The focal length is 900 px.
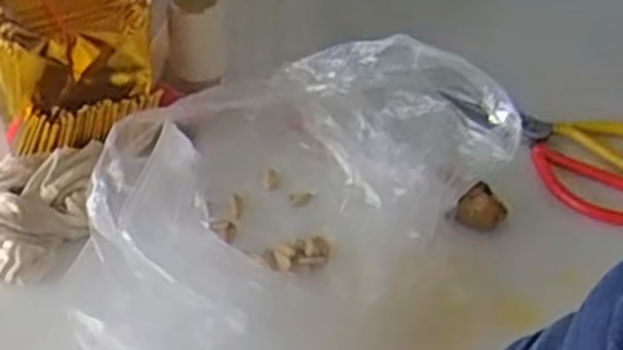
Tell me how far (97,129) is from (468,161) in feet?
0.884

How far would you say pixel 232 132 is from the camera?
711 millimetres

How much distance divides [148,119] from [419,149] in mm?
202

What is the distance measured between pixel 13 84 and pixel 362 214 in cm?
26.7

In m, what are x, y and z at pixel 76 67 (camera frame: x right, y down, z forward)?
(-0.173, -0.079, 0.658)

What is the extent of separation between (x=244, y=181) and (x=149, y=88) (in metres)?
0.100

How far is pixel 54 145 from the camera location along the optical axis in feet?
2.162

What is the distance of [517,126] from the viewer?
0.636 meters

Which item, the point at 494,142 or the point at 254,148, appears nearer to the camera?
the point at 494,142

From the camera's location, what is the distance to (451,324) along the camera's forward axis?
1.894ft

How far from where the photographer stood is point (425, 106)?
2.224 feet

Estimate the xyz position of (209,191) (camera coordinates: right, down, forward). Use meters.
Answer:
(-0.077, 0.013, 0.674)

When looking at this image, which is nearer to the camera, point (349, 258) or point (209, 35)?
point (349, 258)

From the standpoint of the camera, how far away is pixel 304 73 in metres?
0.689

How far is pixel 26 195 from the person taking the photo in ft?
2.028

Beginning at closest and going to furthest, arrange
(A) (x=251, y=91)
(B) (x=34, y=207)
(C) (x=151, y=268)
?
(C) (x=151, y=268) < (B) (x=34, y=207) < (A) (x=251, y=91)

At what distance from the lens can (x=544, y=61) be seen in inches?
50.15

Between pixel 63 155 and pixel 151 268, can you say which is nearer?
pixel 151 268

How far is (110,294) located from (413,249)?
0.211m

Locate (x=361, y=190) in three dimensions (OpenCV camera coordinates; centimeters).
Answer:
(3.6, 1.1, 65.0)

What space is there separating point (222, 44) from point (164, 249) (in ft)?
0.963

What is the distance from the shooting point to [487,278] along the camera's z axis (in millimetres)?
615

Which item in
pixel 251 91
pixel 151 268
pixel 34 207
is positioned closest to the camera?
pixel 151 268
